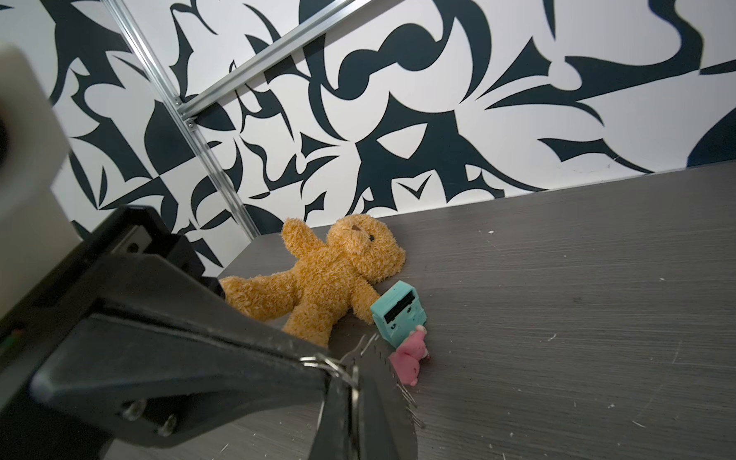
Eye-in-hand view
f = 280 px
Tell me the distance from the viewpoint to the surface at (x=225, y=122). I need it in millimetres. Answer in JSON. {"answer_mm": 766}
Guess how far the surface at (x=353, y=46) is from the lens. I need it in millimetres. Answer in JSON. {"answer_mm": 561}
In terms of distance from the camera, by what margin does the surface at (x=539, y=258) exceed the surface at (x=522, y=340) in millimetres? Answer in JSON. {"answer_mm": 89}
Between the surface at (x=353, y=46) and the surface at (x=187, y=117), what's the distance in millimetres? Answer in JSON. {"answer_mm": 542}
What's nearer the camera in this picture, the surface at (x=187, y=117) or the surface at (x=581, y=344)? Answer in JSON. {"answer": "surface at (x=581, y=344)"}
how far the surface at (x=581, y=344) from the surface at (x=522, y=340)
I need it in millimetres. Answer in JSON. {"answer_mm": 52}
